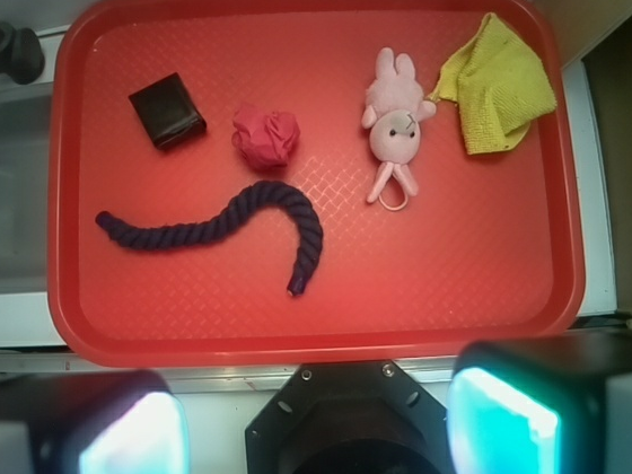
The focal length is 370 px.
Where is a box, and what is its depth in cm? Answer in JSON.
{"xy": [167, 111], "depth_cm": 27.3}
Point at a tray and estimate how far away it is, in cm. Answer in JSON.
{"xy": [450, 271], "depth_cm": 29.1}
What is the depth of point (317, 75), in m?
0.297
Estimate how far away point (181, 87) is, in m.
0.275
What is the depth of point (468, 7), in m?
0.301
